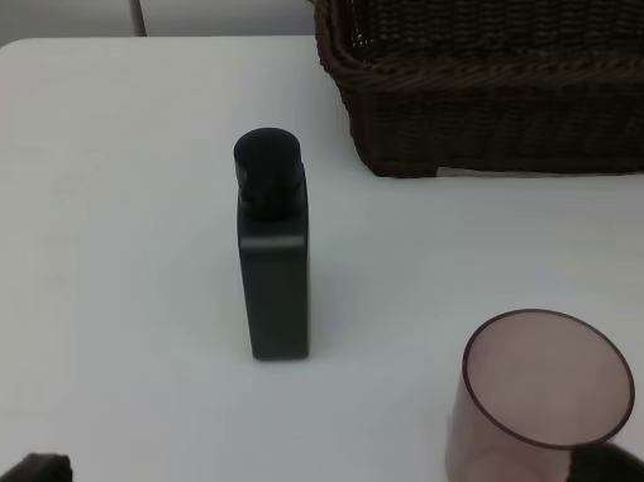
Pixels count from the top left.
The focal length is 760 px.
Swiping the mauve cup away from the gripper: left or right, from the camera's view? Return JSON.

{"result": "right"}

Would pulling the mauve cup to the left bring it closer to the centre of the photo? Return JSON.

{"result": "yes"}

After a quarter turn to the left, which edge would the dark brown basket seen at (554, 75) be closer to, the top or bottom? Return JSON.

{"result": "top"}

